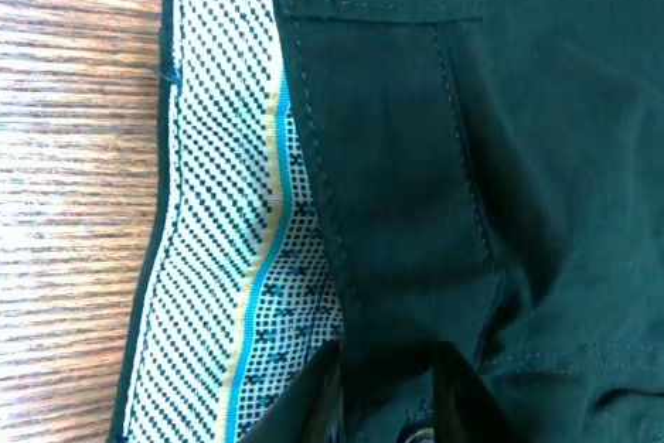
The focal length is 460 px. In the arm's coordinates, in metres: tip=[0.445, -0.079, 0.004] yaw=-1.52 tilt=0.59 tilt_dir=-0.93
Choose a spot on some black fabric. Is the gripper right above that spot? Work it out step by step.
Black fabric: pixel (576, 137)
Spot straight below the gripper: (366, 343)
Gap right in the image ≈ 0.065 m
Gap up in the image ≈ 0.047 m
Image right, in the arm's axes = (cos(yaw), sin(yaw)) = (cos(-1.52), sin(-1.52)) = (0.051, -0.999)
Image up, in the arm's axes = (-sin(yaw), cos(yaw)) = (0.999, 0.051)
Move = gap right × image right + gap up × image up = 0.065 × (0.051, -0.999) + 0.047 × (0.999, 0.051) = (0.050, -0.063) m
Target = tip + move = (0.445, -0.079) + (0.050, -0.063) = (0.495, -0.142) m
Length of the move = √(0.050² + (-0.063)²) = 0.080 m
Lined up (within 0.02 m)? 0.080 ≥ 0.02, so no
